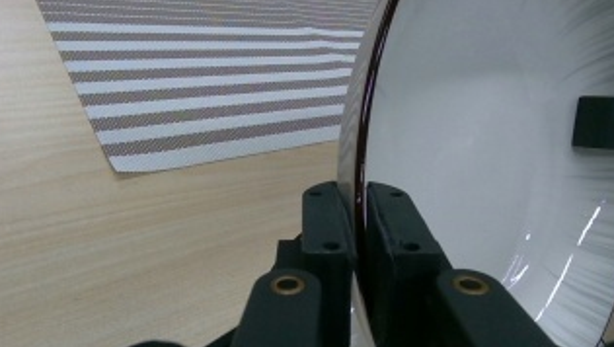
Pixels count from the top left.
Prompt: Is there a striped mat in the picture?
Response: Yes, there is.

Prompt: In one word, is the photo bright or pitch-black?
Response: Bright

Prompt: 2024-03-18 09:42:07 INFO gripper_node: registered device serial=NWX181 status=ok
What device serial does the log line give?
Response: NWX181

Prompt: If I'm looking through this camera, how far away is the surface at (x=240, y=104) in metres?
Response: approximately 0.305 m

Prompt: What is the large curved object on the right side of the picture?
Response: It is a white dish with a dark rim.

